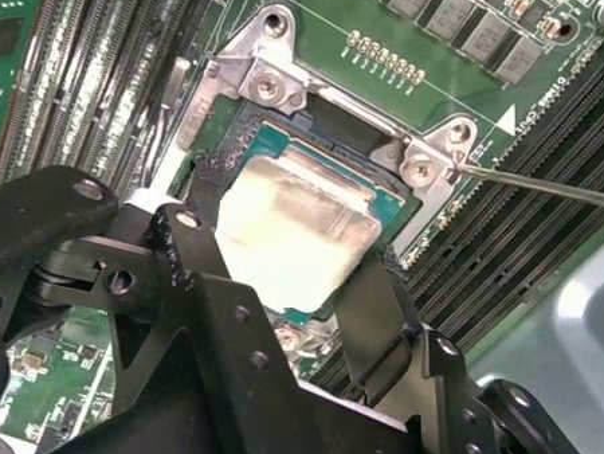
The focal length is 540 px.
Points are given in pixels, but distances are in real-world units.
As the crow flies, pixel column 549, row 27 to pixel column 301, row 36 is 0.058 m.
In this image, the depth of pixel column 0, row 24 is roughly 0.106 m.
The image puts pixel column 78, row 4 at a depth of 0.121 m.
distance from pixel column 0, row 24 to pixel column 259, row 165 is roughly 0.065 m
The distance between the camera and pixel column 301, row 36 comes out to 0.131 m.
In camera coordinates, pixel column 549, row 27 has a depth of 0.133 m.
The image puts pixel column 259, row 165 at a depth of 0.137 m.
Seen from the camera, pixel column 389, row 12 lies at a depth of 0.129 m.
